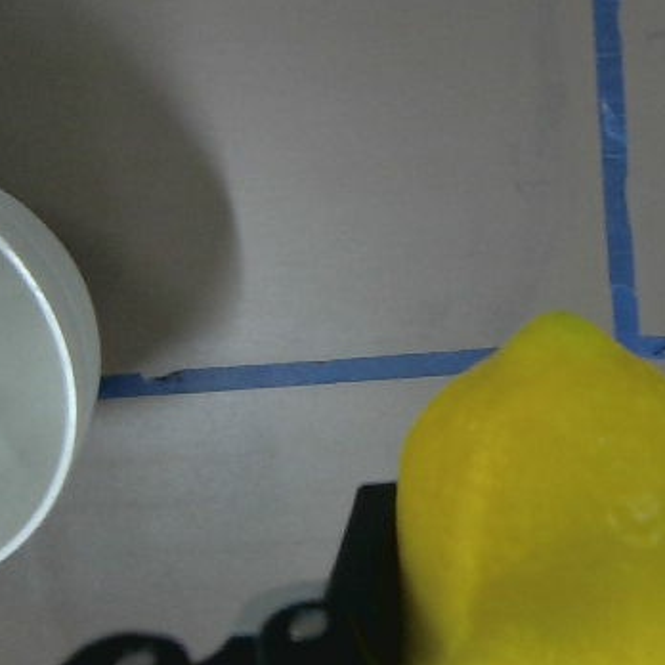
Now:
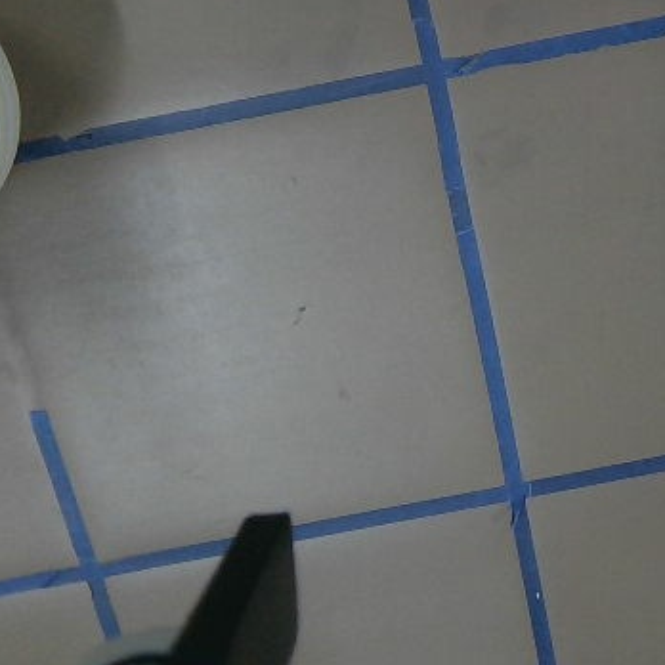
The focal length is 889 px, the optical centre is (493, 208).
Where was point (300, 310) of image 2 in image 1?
hidden
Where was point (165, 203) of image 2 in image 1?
[262, 468]
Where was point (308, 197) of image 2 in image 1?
hidden
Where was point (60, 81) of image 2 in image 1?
[151, 308]
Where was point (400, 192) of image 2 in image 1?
hidden
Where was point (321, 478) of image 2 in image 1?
out of view
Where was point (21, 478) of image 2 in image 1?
out of view
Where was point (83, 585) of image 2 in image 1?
out of view
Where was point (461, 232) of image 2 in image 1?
hidden
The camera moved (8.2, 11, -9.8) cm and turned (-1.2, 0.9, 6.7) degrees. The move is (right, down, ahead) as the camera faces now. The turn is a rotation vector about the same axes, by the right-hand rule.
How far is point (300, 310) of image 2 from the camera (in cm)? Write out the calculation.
Match in image 1: hidden, so can't triangulate
Depth ≈ 47.3 cm
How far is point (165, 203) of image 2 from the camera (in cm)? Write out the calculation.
Match in image 1: (262, 468)
Lens distortion: small
Without the rotation = (262, 468) rotated by (1.2, -0.9, -6.7) degrees = (279, 475)
Disparity in y = 475 - 203 = 272 px
Pixels from centre = 475 - 208 = 267 px
Depth = (focal length · move down - pixels from centre · move ahead) / disparity = (889 · 11 - 267 · (-9.8)) / 272 = (9779 - (-2616.6)) / 272 = 12395.6 / 272 = 45.6 cm
